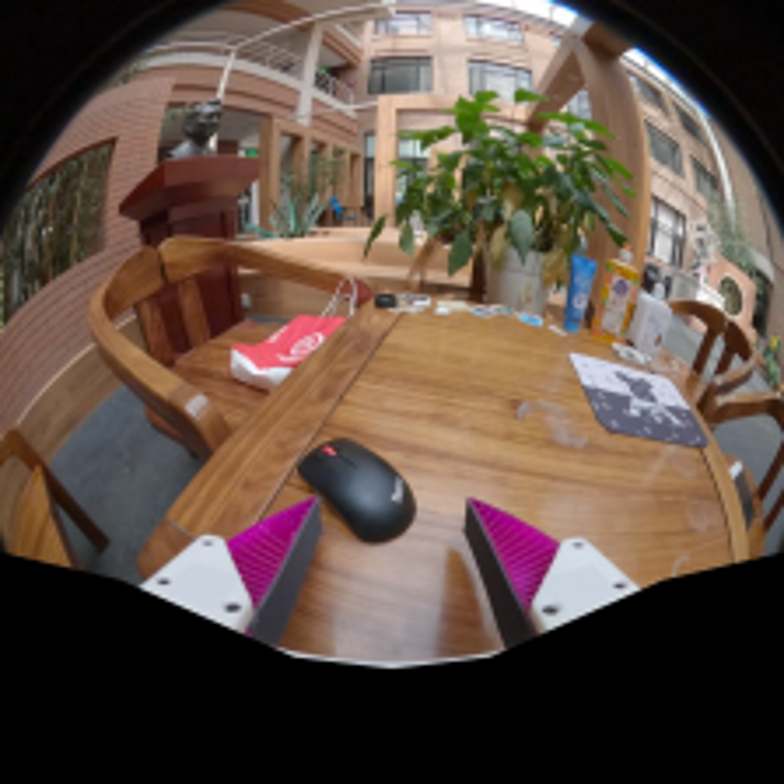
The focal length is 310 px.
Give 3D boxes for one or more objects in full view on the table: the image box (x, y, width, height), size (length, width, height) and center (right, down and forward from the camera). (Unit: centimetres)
black computer mouse: [298, 438, 118, 104], [9.3, 5.1, 2.5], [-2.6, 7.2, 22.0] cm

